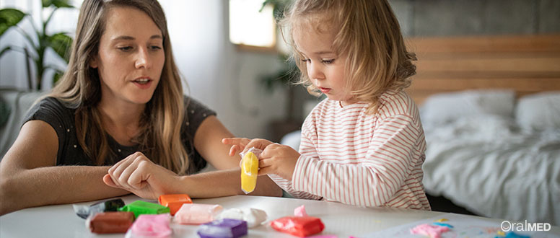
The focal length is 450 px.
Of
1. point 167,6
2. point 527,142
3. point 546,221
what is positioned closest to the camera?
point 546,221

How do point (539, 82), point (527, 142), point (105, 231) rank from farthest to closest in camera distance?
point (539, 82) → point (527, 142) → point (105, 231)

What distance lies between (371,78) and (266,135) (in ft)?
12.2

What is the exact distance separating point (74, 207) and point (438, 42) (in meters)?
4.02

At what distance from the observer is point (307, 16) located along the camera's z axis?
0.97 m

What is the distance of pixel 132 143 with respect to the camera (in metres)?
1.40

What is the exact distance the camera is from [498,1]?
404cm

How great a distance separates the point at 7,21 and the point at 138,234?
1845 mm

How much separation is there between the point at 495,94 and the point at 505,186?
1869 mm

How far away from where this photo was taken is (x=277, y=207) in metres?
0.91

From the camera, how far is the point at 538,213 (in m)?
2.00

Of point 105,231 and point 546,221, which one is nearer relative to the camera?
point 105,231

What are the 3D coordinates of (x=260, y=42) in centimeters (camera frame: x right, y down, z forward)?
(-19, -78, 457)

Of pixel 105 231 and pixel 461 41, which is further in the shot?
pixel 461 41

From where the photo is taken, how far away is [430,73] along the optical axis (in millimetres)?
4371

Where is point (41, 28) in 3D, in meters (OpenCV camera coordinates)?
(-1.34, -0.51, 2.51)

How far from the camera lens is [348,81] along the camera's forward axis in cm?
96

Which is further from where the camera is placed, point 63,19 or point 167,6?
point 167,6

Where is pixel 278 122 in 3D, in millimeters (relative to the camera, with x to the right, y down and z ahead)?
(-18, 33, 4566)

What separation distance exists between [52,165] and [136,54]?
15.1 inches

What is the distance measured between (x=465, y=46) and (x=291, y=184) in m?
3.66

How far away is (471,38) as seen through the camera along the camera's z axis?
4148 mm

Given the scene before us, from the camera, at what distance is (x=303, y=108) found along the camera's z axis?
4.85m
